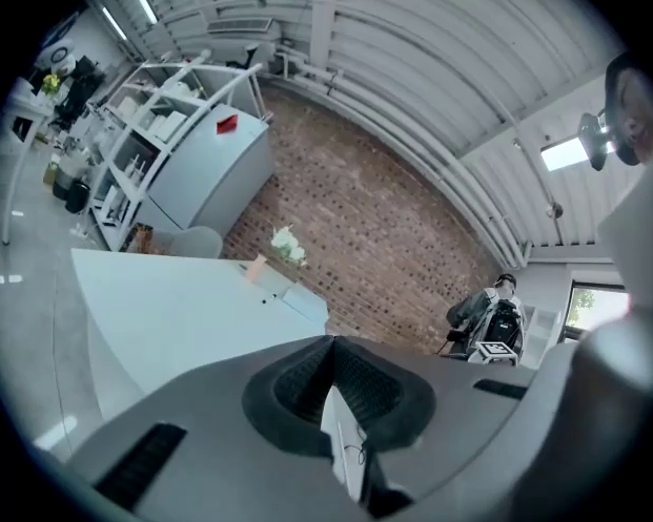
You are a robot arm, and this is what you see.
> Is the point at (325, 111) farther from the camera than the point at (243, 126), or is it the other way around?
The point at (325, 111)
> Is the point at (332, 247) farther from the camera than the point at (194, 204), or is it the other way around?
The point at (332, 247)
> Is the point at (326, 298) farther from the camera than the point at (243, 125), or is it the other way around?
The point at (326, 298)
